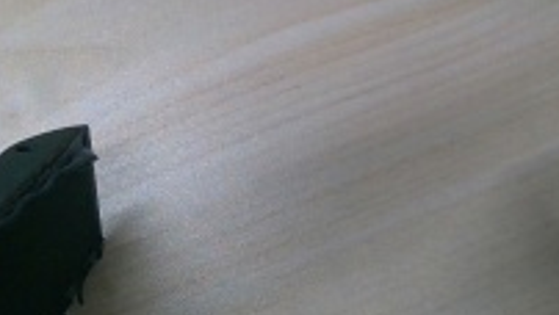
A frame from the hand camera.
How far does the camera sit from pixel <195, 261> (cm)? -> ~10.2 centimetres.
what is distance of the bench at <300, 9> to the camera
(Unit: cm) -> ~12.5 centimetres.
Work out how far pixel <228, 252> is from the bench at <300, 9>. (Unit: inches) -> ~2.1 inches.
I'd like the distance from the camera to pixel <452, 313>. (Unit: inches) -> ~3.8 inches.
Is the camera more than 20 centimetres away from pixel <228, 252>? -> No.
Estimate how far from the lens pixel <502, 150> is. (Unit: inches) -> ~4.3 inches.
